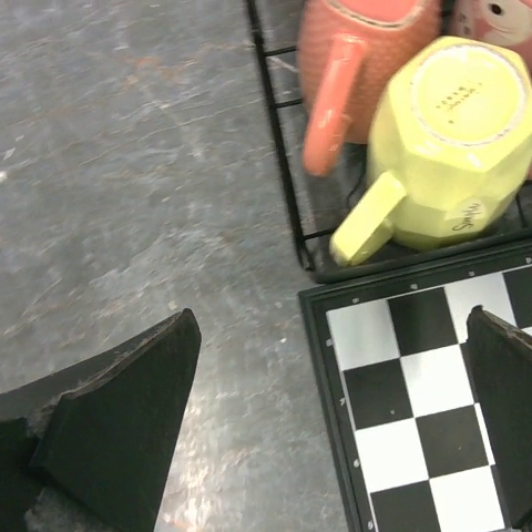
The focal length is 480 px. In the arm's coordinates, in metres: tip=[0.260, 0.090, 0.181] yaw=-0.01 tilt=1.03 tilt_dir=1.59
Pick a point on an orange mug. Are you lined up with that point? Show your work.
Orange mug: pixel (364, 36)
Going straight down, the gripper lands at: (343, 328)
Error right in the image ≈ 0.012 m
Error up in the image ≈ 0.128 m
Image right, in the arm's axes = (cos(yaw), sin(yaw)) = (cos(-0.01), sin(-0.01)) = (1.000, -0.010)
Image up, in the arm's axes = (-sin(yaw), cos(yaw)) = (0.010, 1.000)
Move = error right × image right + error up × image up = 0.012 × (1.000, -0.010) + 0.128 × (0.010, 1.000) = (0.013, 0.128) m
Goal = tip + move = (0.260, 0.090) + (0.013, 0.128) = (0.273, 0.218) m
Length of the move = √(0.013² + 0.128²) = 0.129 m
Lined up (within 0.02 m)? 0.129 ≥ 0.02, so no
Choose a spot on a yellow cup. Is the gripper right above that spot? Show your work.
Yellow cup: pixel (454, 132)
Going straight down, the gripper lands at: (343, 328)
Error right in the image ≈ 0.048 m
Error up in the image ≈ 0.077 m
Image right, in the arm's axes = (cos(yaw), sin(yaw)) = (cos(-0.01), sin(-0.01)) = (1.000, -0.010)
Image up, in the arm's axes = (-sin(yaw), cos(yaw)) = (0.010, 1.000)
Move = error right × image right + error up × image up = 0.048 × (1.000, -0.010) + 0.077 × (0.010, 1.000) = (0.049, 0.077) m
Goal = tip + move = (0.260, 0.090) + (0.049, 0.077) = (0.309, 0.167) m
Length of the move = √(0.049² + 0.077²) = 0.091 m
Lined up (within 0.02 m)? 0.091 ≥ 0.02, so no
